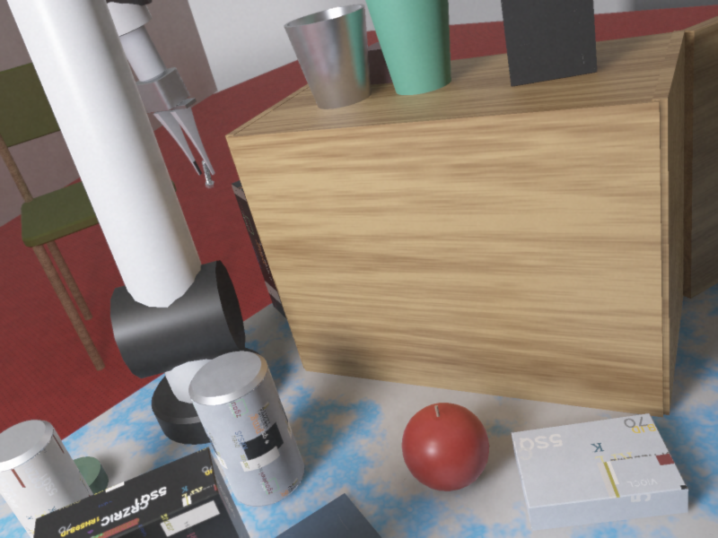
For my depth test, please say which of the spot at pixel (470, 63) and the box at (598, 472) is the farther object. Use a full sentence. Of the spot at pixel (470, 63) and the box at (598, 472), the more remote from the camera is the spot at pixel (470, 63).
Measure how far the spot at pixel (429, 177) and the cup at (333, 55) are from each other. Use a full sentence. The straight-line distance between the spot at pixel (429, 177) and the cup at (333, 55) is 14.2 centimetres.
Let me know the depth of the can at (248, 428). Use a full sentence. The range from the camera to the can at (248, 428) is 51.7 centimetres.
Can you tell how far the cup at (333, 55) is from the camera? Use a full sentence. From the lens, the cup at (333, 55) is about 56.3 centimetres away.
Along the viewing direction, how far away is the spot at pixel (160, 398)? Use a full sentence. Along the camera's viewing axis, the spot at pixel (160, 398) is 67.3 centimetres out.
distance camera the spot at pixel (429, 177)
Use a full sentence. From the viewpoint of this photo, the spot at pixel (429, 177) is 52.3 centimetres away.
